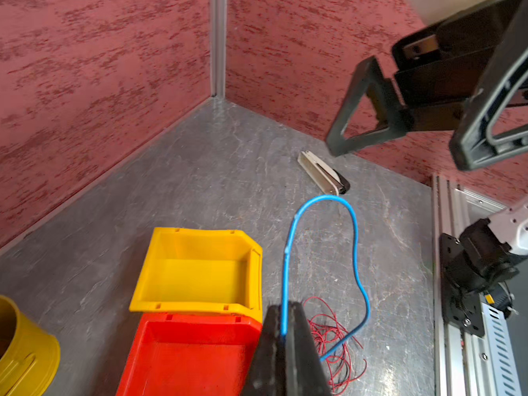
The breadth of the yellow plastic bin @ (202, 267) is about 11.8 cm.
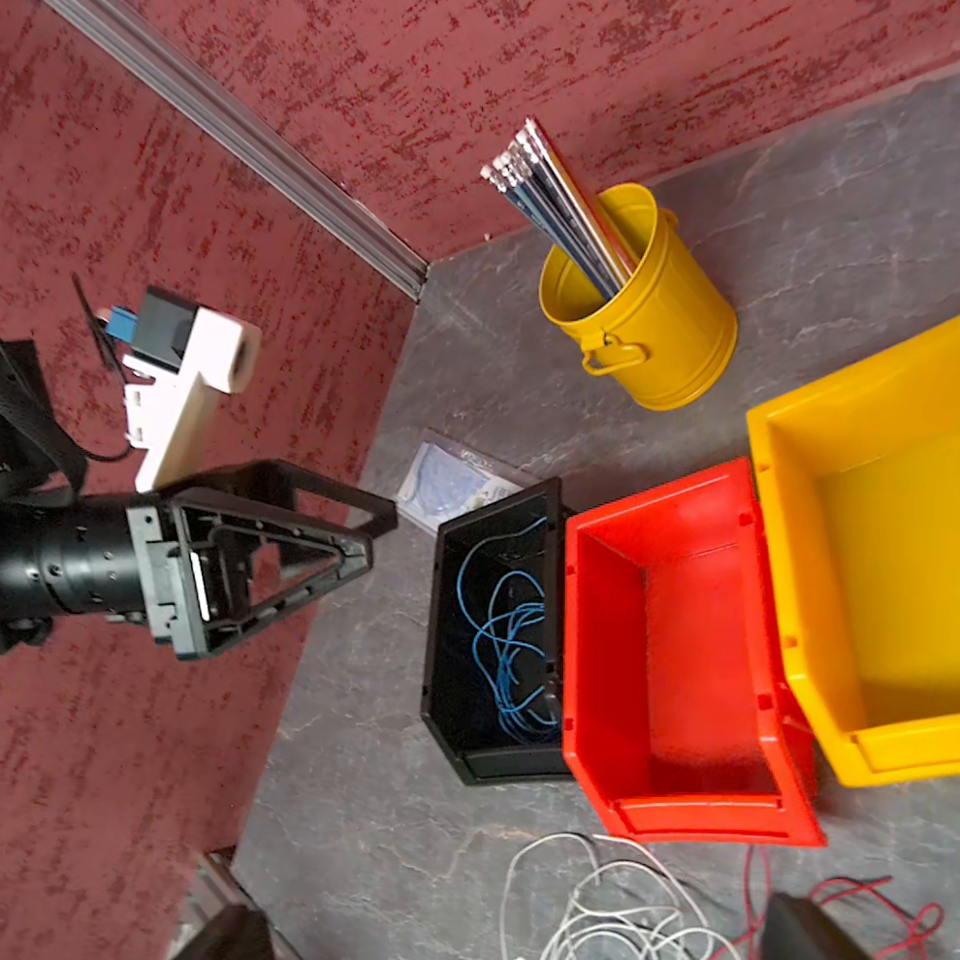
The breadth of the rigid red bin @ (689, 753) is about 12.2 cm.
